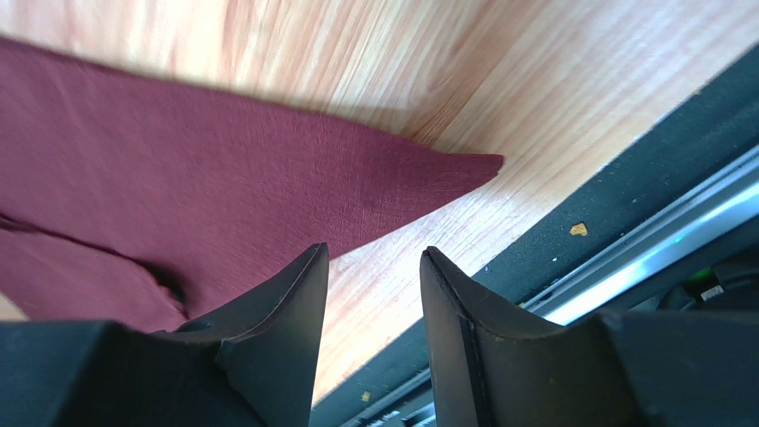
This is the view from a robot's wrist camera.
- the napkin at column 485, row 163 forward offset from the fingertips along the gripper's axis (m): 0.033
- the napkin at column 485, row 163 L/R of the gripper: right
